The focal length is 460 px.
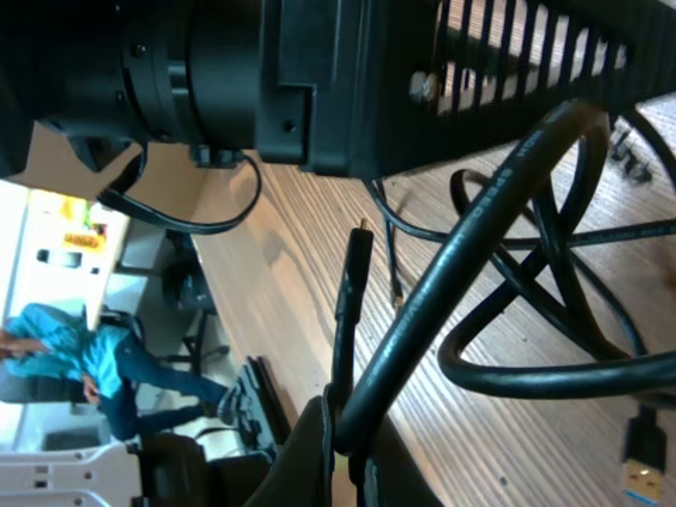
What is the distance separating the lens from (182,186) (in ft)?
2.627

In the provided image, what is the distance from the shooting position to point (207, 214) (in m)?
0.777

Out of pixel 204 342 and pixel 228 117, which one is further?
pixel 204 342

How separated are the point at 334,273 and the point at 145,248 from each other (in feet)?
6.686

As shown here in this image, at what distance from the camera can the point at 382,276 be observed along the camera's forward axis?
0.397m

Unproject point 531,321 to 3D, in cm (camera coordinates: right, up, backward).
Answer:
(12.1, -4.2, -28.1)

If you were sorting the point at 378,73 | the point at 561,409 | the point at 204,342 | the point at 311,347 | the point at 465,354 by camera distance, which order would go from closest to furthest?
the point at 378,73
the point at 561,409
the point at 465,354
the point at 311,347
the point at 204,342

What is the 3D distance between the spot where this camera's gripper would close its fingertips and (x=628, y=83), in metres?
0.101

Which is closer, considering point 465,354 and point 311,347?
point 465,354

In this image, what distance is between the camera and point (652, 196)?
0.771 feet

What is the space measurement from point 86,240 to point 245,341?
1684mm

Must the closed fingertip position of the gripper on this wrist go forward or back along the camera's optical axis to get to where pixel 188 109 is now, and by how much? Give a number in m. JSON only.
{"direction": "forward", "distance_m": 0.046}

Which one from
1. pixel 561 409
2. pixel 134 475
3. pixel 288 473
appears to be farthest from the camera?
pixel 134 475

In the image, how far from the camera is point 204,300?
2.436m

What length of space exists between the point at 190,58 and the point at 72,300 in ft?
7.884

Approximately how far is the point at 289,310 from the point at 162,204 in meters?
0.409

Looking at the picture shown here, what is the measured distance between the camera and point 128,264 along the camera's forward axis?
226.2 centimetres

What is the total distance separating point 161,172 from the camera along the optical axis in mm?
769

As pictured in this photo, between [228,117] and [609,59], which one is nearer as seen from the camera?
[609,59]

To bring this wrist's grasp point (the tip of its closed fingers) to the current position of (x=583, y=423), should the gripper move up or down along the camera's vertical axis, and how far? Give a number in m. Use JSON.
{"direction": "down", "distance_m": 0.059}

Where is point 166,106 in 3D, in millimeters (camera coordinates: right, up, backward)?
(-53, 46, -143)

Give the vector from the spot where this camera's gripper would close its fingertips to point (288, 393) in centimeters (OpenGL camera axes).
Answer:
(-5.6, -11.7, -40.0)

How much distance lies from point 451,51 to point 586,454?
0.770ft

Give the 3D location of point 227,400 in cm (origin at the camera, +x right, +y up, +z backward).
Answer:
(-13.1, -17.5, -54.4)

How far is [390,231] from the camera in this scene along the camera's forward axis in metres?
0.396

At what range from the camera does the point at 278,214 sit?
1.878 feet

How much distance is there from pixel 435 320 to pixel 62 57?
146 mm
